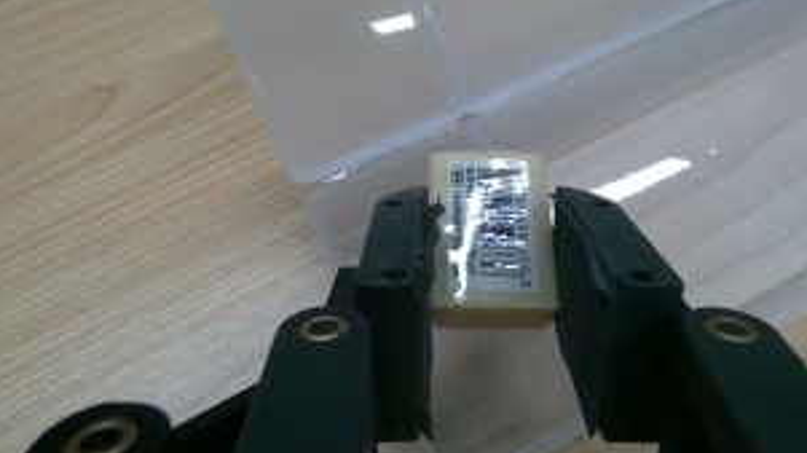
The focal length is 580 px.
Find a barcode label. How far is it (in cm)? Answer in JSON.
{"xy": [491, 242], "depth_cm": 10.1}
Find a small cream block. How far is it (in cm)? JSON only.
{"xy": [494, 277], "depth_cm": 9.7}
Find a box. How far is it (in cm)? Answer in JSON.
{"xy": [717, 38], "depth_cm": 16.7}
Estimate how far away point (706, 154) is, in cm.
15.2
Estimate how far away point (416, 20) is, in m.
0.13
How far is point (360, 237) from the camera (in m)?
0.14
